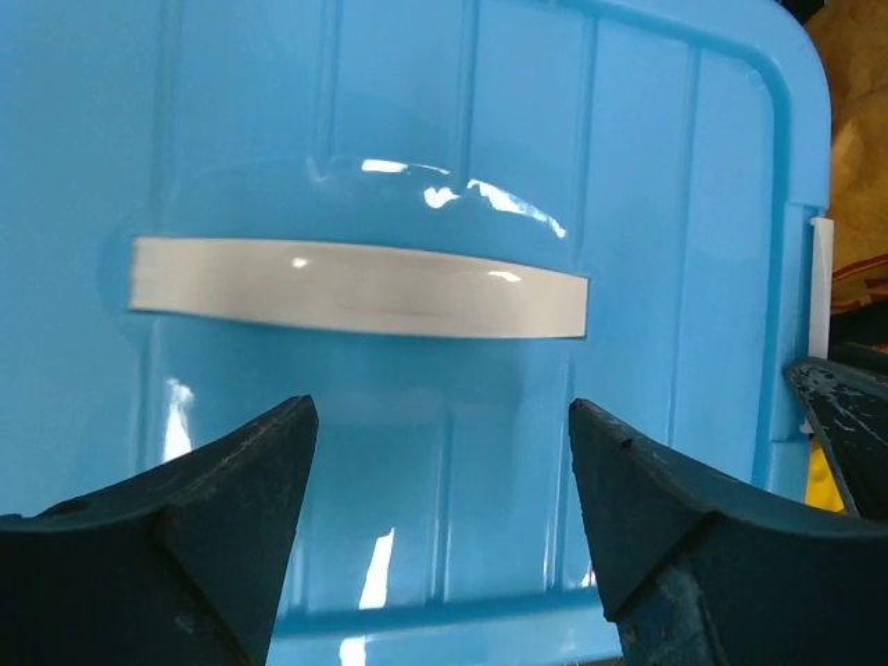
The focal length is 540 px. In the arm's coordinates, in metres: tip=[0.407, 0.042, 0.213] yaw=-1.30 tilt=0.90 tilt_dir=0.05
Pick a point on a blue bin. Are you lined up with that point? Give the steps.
Blue bin: at (633, 146)
Where the gripper would land, going straight down: (425, 402)
Error right in the picture ≈ 0.070 m
Error up in the picture ≈ 0.085 m
Picture right, in the arm's axes = (cos(yaw), sin(yaw)) = (cos(-1.30), sin(-1.30)) = (0.267, -0.964)
Picture up, in the arm's axes = (-sin(yaw), cos(yaw)) = (0.964, 0.267)
Move = error right × picture right + error up × picture up = 0.070 × (0.267, -0.964) + 0.085 × (0.964, 0.267) = (0.101, -0.045) m
Goal = tip + move = (0.407, 0.042) + (0.101, -0.045) = (0.508, -0.003) m
Length of the move = √(0.101² + (-0.045)²) = 0.111 m
Lined up (within 0.02 m)? 0.111 ≥ 0.02, so no
